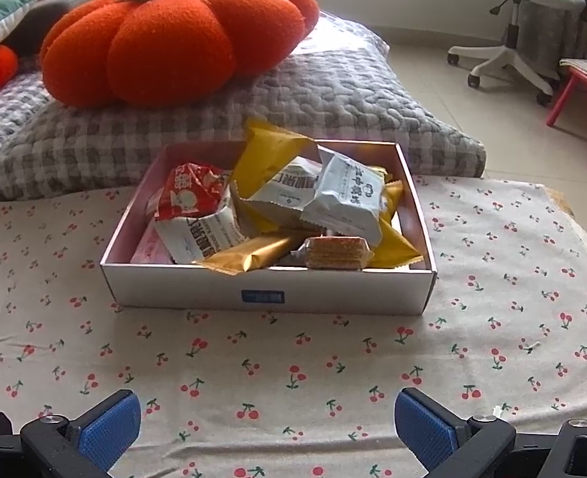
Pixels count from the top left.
how far apart the checked pillow @ (327, 112) and the tiled floor @ (562, 159)
[cm] -> Approx. 111.7 centimetres
How much more distant than the spot at pixel (526, 271) is the checked pillow @ (327, 112) in cm? -> Approx. 11.5 centimetres
How far is the tiled floor @ (562, 159) from me, looking through this camera in cm? -> Approx. 121.6 centimetres
what's the gap in depth from the spot at pixel (56, 331) to the spot at pixel (568, 183)
[cm] -> Approx. 78.4 centimetres
How far away from the viewer does the spot at pixel (263, 17) sit in cm? -> Approx. 44.8 centimetres
Estimate the distance from the camera to the spot at pixel (101, 457). [cm] -> Approx. 9.2 centimetres
From the camera, how far is the spot at pixel (314, 140) in cm? -> Approx. 45.3 centimetres
How far does the camera sit from the spot at pixel (139, 71) in cm? -> Approx. 42.1 centimetres
